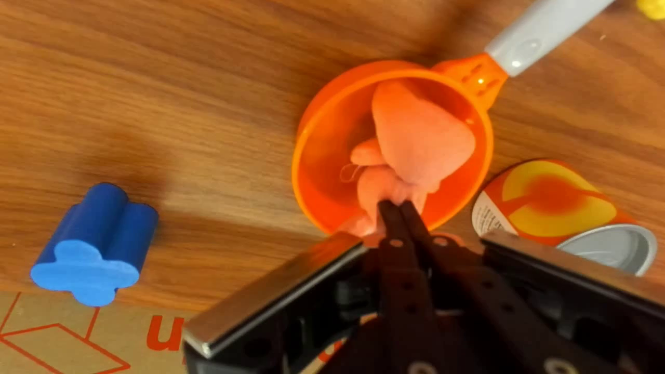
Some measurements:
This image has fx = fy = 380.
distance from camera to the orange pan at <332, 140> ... 18.6 centimeters.
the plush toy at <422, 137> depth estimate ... 15.1 centimeters.
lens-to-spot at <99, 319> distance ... 25.1 centimeters.
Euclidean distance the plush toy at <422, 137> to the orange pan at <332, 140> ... 5.0 centimeters.
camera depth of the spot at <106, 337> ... 24.5 centimeters.
